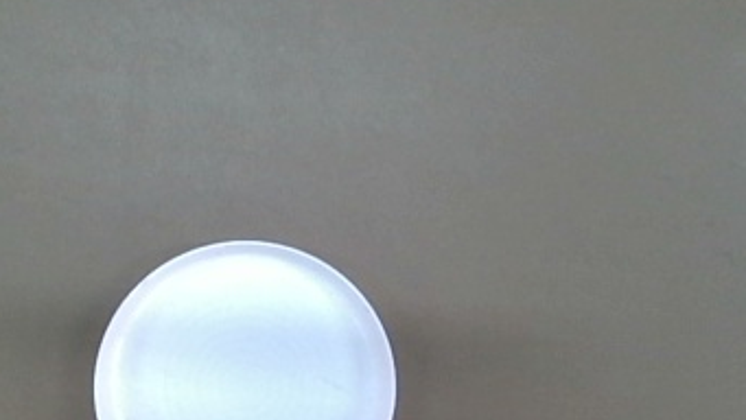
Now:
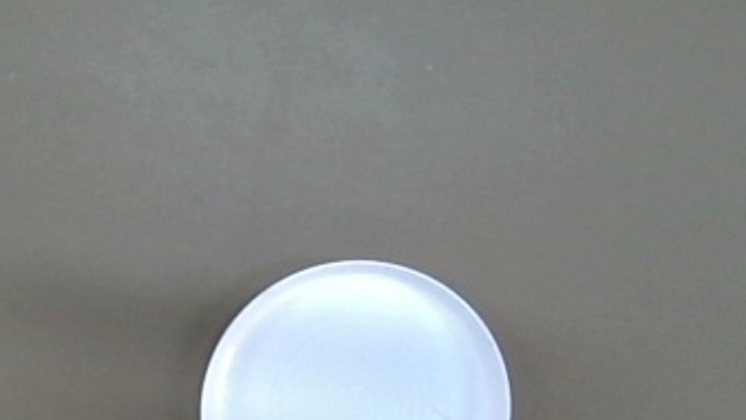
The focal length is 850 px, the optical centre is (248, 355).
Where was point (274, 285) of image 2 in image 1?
[152, 273]
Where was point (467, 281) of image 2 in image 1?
[341, 252]
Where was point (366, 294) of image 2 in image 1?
[244, 274]
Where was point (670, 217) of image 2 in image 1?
[530, 172]
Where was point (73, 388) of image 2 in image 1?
out of view
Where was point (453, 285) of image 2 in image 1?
[329, 257]
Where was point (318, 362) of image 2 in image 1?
[206, 344]
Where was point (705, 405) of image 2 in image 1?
[586, 350]
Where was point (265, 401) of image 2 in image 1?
[159, 388]
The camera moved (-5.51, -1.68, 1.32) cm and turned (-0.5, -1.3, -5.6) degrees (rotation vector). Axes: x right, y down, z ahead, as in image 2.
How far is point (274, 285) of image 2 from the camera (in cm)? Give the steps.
Same point in image 1: (152, 273)
Lens distortion: small
Without the rotation = (152, 273) rotated by (0.5, 1.3, 5.6) degrees = (180, 258)
Parallax in x = 180 - 274 = -94 px
Pixels from centre = 180 - 248 = -68 px
Depth = (focal length · move right - pixels from centre · move ahead) / parallax = (850 · (-5.51) - (-68) · 1.32) / (-94) = (-4683.5 - (-89.76)) / (-94) = -4593.74 / (-94) = 48.9 cm
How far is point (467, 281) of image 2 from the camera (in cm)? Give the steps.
Same point in image 1: (341, 252)
Lens distortion: small
Without the rotation = (341, 252) rotated by (0.5, 1.3, 5.6) degrees = (371, 255)
Parallax in x = 371 - 467 = -96 px
Pixels from centre = 371 - 248 = 123 px
Depth = (focal length · move right - pixels from centre · move ahead) / parallax = (850 · (-5.51) - 123 · 1.32) / (-96) = (-4683.5 - 162.36) / (-96) = -4845.86 / (-96) = 50.5 cm
